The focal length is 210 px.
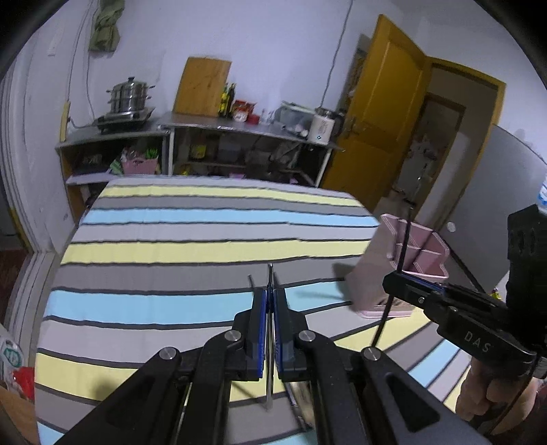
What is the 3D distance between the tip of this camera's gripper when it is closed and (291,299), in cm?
18.1

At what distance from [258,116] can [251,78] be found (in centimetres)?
30.8

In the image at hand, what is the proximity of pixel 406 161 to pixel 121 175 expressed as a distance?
3821mm

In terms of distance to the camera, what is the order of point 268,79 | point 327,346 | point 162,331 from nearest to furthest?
point 327,346 → point 162,331 → point 268,79

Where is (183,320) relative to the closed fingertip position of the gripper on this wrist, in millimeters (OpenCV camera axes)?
(-109, 67, 102)

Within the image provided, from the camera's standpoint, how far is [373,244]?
0.301 metres

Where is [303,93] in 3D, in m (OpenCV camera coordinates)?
(0.254, -1.151, 1.355)

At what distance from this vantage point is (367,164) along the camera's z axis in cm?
158.7

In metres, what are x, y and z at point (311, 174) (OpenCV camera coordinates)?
(0.309, -0.488, 1.512)

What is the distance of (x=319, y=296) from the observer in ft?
1.032

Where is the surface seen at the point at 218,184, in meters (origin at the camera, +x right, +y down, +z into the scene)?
(-0.134, -0.139, 0.513)

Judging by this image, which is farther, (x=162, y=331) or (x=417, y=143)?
(x=417, y=143)

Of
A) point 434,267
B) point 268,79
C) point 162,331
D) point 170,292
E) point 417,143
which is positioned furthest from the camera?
point 417,143

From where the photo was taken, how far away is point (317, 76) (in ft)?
4.182

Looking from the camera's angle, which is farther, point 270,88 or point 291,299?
point 270,88

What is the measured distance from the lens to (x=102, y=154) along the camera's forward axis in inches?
34.97

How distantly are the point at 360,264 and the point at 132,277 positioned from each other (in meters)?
0.360

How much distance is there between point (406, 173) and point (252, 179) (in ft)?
10.207

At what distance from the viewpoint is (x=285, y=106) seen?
125.8cm

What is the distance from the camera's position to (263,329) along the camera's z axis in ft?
0.275

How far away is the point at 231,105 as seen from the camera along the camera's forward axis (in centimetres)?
124.5

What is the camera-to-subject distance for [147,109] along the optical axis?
0.918 meters

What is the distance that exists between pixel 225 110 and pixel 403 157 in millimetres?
2903

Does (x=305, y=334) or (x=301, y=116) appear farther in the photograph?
(x=301, y=116)

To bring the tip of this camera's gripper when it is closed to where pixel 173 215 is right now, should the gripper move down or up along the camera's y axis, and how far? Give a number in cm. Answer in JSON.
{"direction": "up", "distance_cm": 8.1}

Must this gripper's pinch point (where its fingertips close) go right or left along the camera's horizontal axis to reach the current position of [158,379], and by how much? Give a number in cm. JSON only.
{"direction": "left", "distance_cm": 3.6}

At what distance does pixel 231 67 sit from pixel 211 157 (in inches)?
27.56
